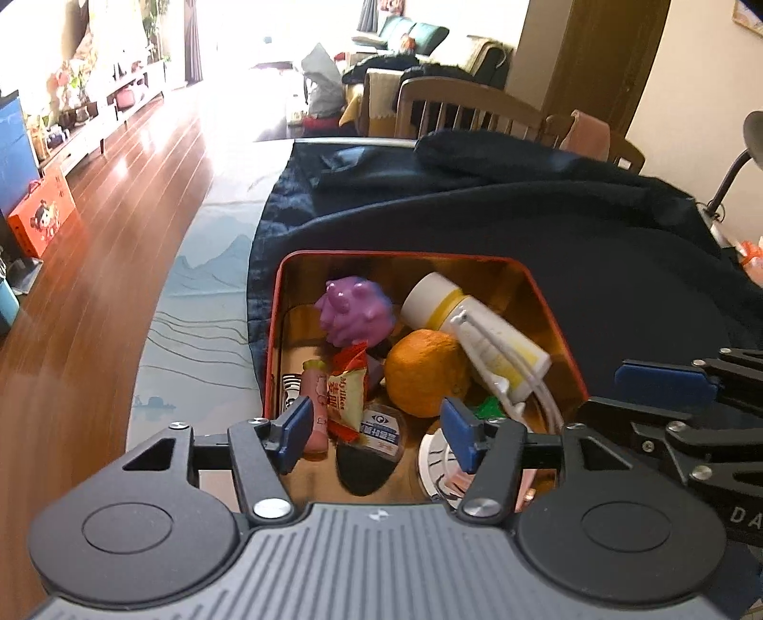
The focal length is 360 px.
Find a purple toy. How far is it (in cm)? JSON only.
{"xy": [356, 313], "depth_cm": 21.9}
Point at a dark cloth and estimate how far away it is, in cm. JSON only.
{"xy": [385, 61], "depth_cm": 182.8}
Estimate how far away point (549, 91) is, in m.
1.73
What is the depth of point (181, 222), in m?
1.55
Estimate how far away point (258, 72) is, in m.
2.92
